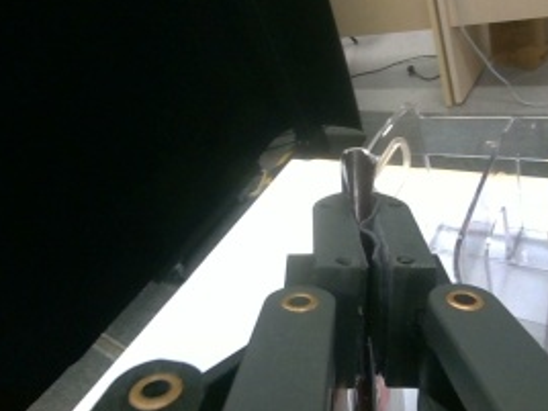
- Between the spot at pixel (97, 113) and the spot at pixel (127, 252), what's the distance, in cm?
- 41.3 cm
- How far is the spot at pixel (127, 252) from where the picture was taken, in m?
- 1.372 m
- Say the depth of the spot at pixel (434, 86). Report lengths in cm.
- 188.3 cm
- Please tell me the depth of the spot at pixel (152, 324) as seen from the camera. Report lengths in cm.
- 49.9 cm
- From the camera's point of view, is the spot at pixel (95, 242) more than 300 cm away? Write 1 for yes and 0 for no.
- 0
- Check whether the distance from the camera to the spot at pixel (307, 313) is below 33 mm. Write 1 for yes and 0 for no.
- 0
